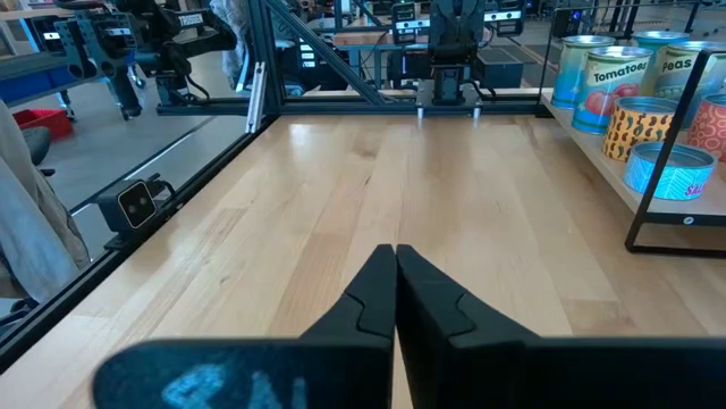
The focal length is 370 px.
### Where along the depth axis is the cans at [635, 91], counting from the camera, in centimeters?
Approx. 45.3 cm

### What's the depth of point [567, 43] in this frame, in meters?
Approx. 0.546 m

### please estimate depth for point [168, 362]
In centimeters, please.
Approx. 3.3 cm

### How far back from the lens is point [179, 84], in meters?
Approx. 0.801 m

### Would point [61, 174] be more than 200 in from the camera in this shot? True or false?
False

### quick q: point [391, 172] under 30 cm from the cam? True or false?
False

